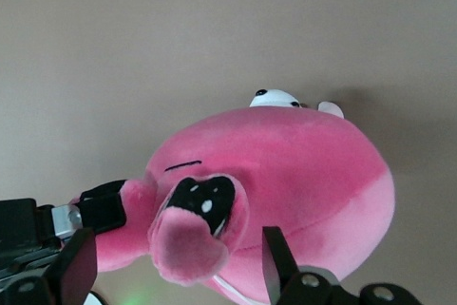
Tell me how the hand must move, in its own frame, to be at the toy seen at (x=275, y=162).
A: right by 51 mm, up by 24 mm, forward by 44 mm B: left by 51 mm, up by 24 mm, forward by 44 mm C: right by 51 mm, down by 24 mm, forward by 44 mm D: left by 51 mm, down by 24 mm, forward by 44 mm
Answer: A
